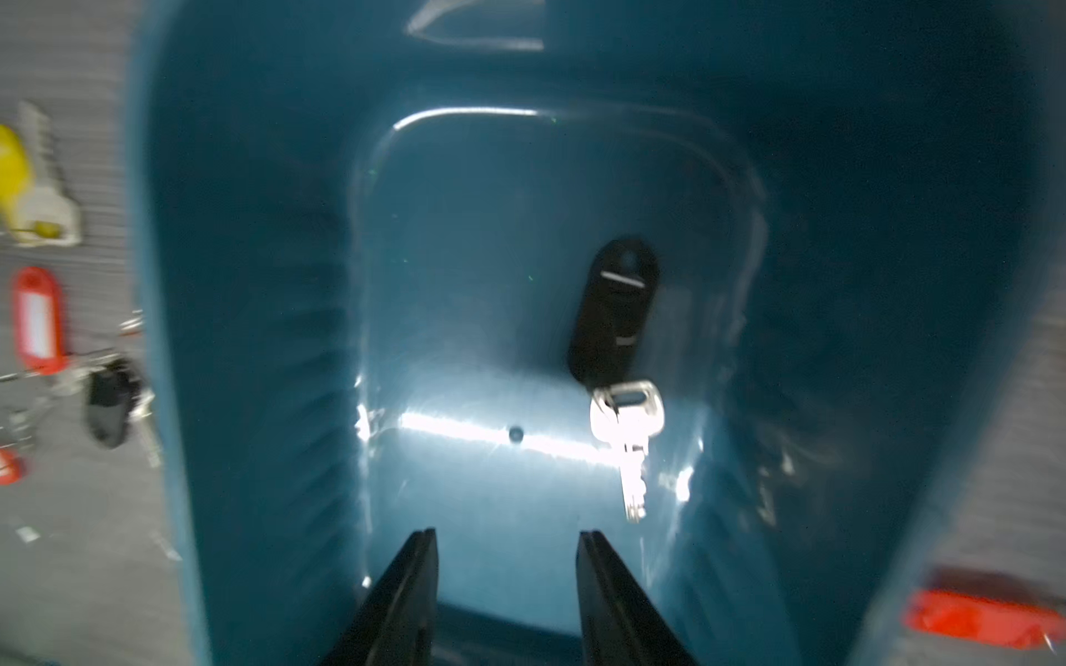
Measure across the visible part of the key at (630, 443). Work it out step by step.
Physical size ≈ 5.2 cm
Edges: (622, 383), (640, 519)
Apparent size = √((640 − 622)² + (519 − 383)²) = 137 px
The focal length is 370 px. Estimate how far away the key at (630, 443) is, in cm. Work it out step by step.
Distance from the camera = focal length × physical size / apparent size = 370 × 5.2 / 137 = 14.0 cm
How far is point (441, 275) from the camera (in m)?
0.13
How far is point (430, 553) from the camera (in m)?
0.08
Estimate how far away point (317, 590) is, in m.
0.14
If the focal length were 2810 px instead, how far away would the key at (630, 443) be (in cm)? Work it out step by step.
Distance from the camera = focal length × physical size / apparent size = 2810 × 5.2 / 137 = 106.7 cm
